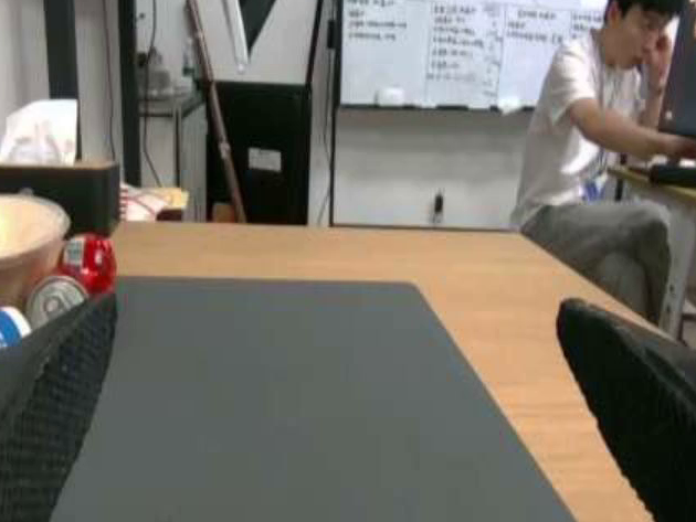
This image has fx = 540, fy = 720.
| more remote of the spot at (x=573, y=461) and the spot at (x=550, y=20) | The spot at (x=550, y=20) |
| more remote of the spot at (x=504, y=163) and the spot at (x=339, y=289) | The spot at (x=504, y=163) |
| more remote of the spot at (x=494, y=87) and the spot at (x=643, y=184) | The spot at (x=494, y=87) |
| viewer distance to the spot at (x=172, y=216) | 4.3 feet |
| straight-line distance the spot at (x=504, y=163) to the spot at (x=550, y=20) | 2.0 feet |
